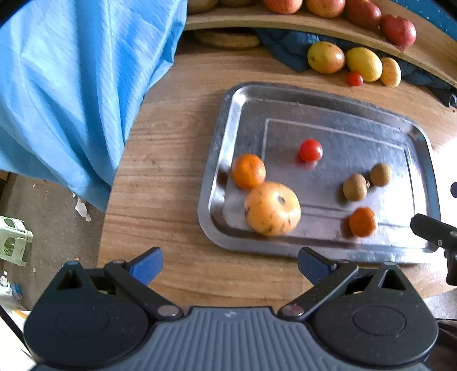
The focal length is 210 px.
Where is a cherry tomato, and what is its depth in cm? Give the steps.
Pixel: (310, 149)
Opposite edges: (310, 138), (310, 163)
Size in pixels = 163 - 138 = 25 px
Physical size ~ 2.4 cm
Distance from the camera = focal length * physical size / size in pixels = 210 * 2.4 / 25 = 20.2 cm
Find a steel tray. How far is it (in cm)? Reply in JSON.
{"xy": [285, 119], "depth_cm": 22.3}
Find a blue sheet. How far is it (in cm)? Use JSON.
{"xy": [71, 85], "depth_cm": 15.5}
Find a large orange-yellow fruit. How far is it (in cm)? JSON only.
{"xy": [273, 208], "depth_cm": 14.9}
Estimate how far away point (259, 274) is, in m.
0.17
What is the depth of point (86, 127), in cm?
19.8
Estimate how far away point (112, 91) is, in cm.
17.5
